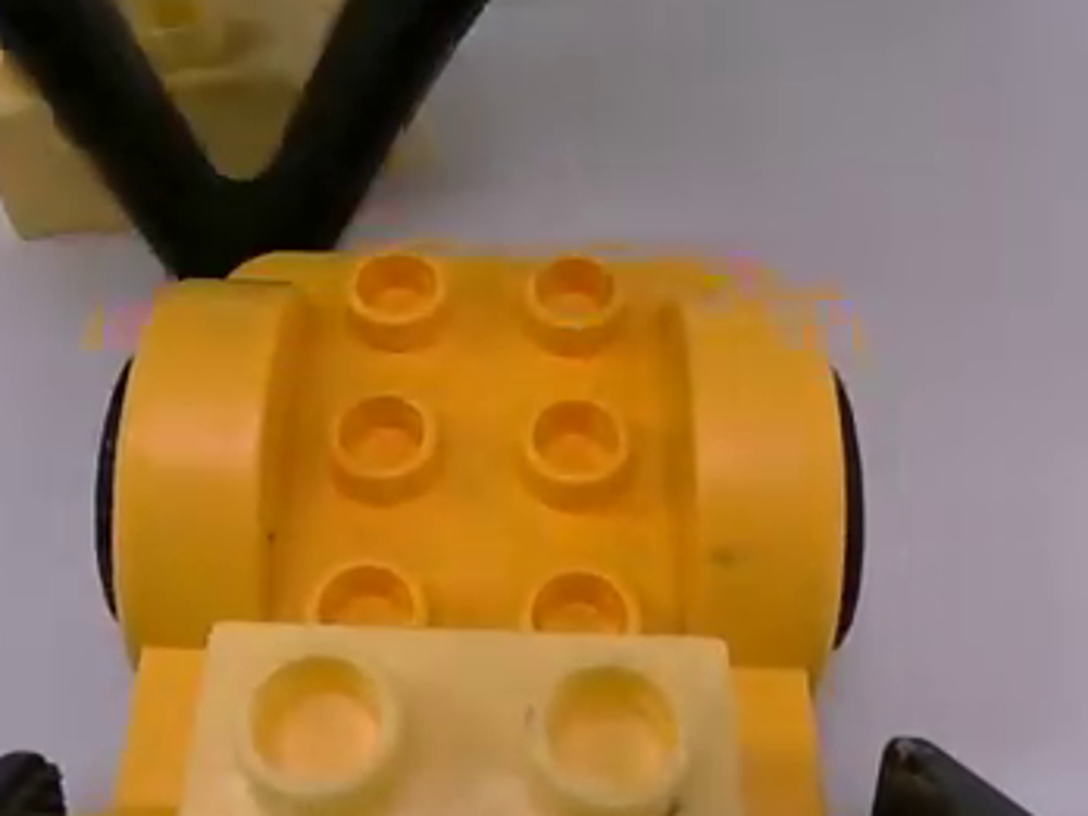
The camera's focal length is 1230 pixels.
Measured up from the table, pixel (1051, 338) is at 0.000 metres.
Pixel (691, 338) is 0.032 metres above the table.
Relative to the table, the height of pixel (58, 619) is 0.000 metres.
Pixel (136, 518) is 0.030 metres above the table.
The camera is 0.109 metres above the table.
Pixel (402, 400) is 0.028 metres above the table.
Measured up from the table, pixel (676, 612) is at 0.024 metres.
